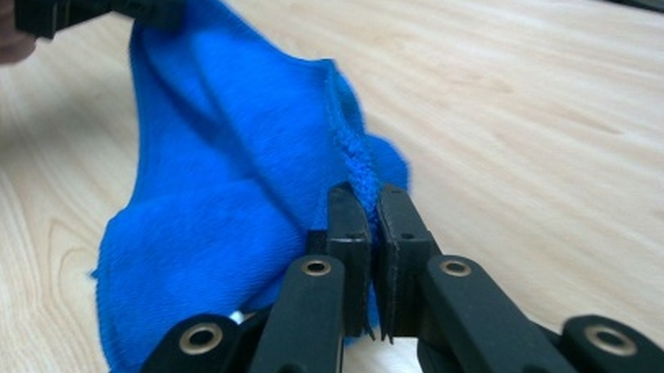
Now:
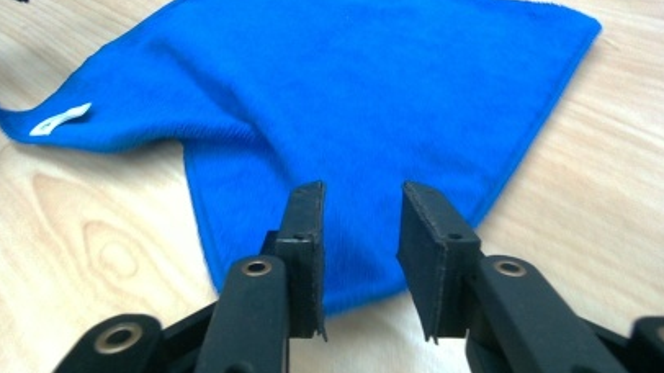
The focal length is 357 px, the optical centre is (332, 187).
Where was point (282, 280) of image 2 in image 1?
on the gripper
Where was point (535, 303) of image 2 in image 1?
on the gripper
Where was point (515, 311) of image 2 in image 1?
on the gripper
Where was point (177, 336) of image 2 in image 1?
on the gripper
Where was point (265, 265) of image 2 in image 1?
on the gripper
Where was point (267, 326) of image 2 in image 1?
on the gripper
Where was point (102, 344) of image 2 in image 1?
on the gripper
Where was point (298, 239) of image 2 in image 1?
on the gripper
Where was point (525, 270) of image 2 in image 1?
on the gripper
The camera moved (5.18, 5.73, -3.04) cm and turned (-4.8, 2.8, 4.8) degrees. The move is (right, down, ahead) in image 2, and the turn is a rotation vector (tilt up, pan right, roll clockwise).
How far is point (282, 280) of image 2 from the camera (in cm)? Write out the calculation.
In image 1: it moves with the camera, so can't triangulate
Estimated depth ≈ 6.5 cm
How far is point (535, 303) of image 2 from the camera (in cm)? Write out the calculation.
In image 1: it moves with the camera, so can't triangulate
Estimated depth ≈ 5.8 cm
